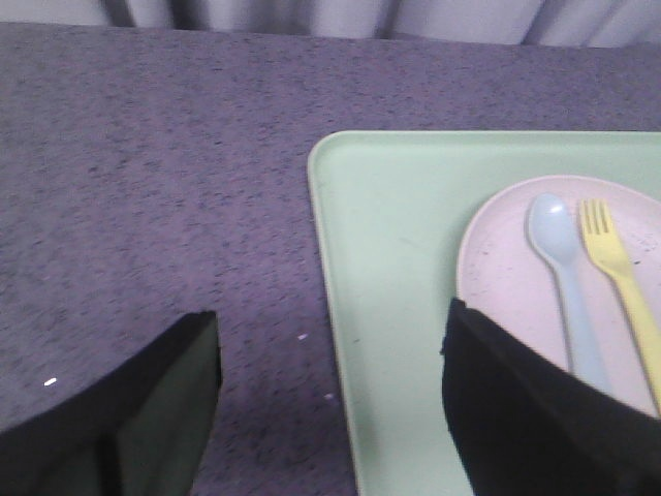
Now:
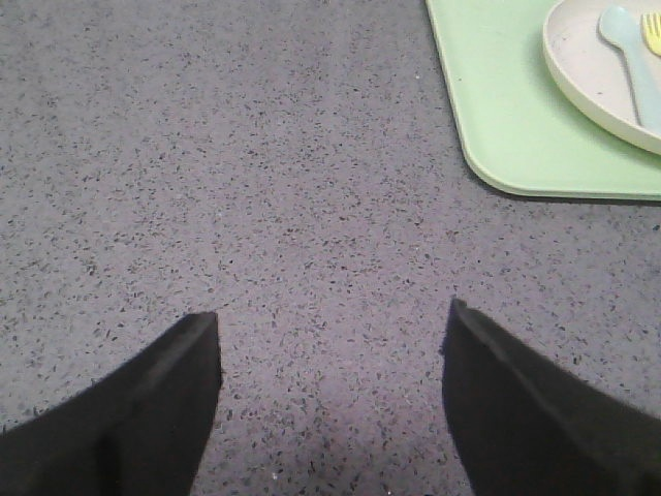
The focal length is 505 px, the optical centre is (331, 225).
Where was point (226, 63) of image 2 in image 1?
[30, 352]
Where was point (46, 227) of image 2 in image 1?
out of view
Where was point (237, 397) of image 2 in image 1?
out of view
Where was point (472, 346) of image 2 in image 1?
on the gripper
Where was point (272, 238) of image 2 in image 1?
out of view
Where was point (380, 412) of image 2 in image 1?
out of view
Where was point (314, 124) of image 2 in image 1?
hidden
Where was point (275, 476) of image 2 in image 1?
out of view
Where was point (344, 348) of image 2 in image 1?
out of view
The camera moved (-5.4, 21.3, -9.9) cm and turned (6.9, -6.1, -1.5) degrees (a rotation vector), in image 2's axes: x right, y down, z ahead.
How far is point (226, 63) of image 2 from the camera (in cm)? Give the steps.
Match in image 1: (30, 352)
Lens distortion: small
Without the rotation = (30, 352) rotated by (-6.9, 6.1, 1.5) degrees = (86, 403)
Parallax in y = 403 - 63 = 340 px
Pixels from centre = 403 - 225 = 178 px
Depth = (focal length * move down - pixels from centre * move ahead) / parallax = (505 * 21.3 - 178 * (-9.9)) / 340 = (10756.5 - (-1762.2)) / 340 = 12518.7 / 340 = 36.8 cm
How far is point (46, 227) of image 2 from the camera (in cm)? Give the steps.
Match in image 1: out of view, so can't triangulate
Estimated depth ~ 27.2 cm
